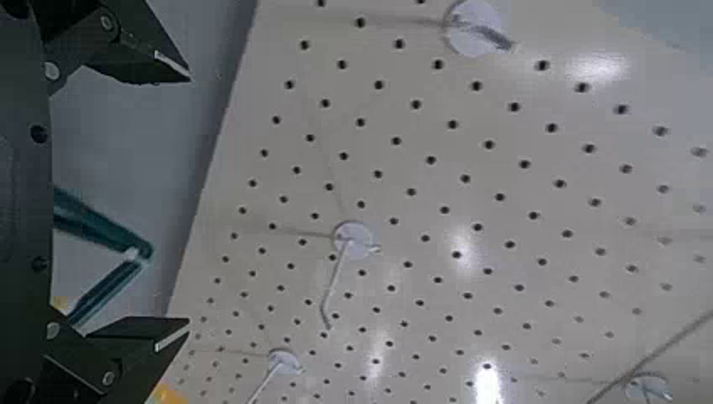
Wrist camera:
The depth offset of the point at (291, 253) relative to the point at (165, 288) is -9.3 centimetres.
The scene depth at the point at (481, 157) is 25.7 centimetres.
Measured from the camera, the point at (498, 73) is 23.4 centimetres away.
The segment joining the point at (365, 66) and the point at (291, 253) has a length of 16.8 centimetres.
